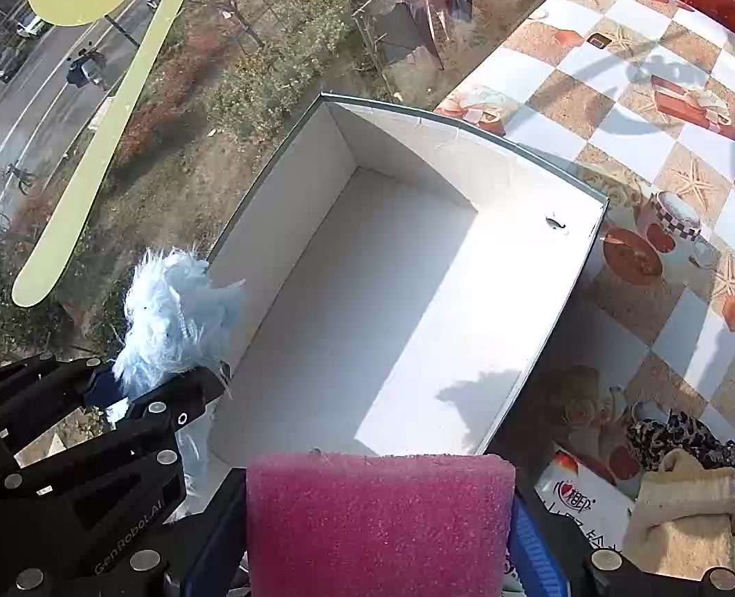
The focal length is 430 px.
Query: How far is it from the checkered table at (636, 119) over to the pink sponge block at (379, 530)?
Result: 15.6 inches
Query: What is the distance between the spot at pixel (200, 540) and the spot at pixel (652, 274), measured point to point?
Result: 13.1 inches
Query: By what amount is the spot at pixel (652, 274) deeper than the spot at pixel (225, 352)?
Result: 4.3 inches
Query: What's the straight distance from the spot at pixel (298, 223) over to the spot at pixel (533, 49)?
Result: 11.6 inches
